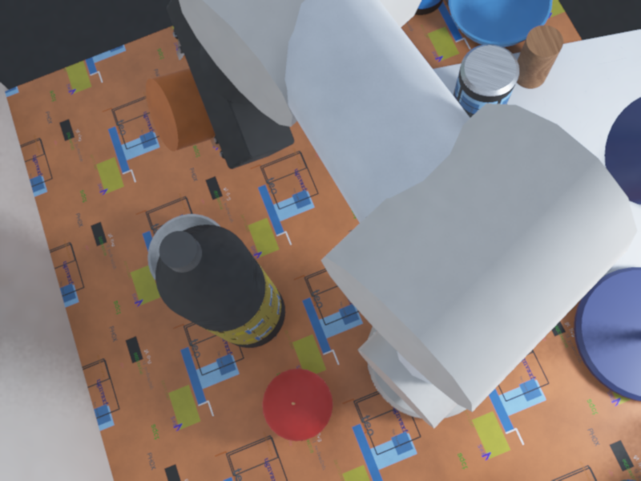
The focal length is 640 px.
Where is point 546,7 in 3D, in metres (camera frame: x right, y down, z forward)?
(0.296, -0.305, 0.837)

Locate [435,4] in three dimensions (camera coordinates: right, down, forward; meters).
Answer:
(0.158, -0.323, 0.875)

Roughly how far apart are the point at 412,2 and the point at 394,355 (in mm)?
337

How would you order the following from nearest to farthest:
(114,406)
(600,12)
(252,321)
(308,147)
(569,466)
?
(252,321)
(569,466)
(114,406)
(308,147)
(600,12)

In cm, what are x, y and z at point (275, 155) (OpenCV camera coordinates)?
(-6.0, -11.4, 85.0)

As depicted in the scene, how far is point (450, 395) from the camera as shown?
341 mm

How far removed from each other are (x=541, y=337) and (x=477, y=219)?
0.08m

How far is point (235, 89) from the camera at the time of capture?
504mm

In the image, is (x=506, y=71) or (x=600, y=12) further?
(x=600, y=12)

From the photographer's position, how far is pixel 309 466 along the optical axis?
742 mm

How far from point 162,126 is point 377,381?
1.195 ft

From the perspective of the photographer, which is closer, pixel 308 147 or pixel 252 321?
pixel 252 321

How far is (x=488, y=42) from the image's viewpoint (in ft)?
2.69

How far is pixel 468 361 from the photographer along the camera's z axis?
0.29m

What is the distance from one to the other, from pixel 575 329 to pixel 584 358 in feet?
0.12

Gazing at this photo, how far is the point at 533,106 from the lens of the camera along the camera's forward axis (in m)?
0.84

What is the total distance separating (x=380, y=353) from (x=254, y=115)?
0.26 m

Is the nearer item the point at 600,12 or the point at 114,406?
the point at 114,406

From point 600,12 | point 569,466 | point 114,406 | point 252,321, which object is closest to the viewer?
point 252,321

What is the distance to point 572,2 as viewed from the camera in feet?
5.89

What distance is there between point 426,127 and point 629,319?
53.1 centimetres

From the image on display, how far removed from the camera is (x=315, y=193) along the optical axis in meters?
0.83

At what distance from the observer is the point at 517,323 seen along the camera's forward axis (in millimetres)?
294
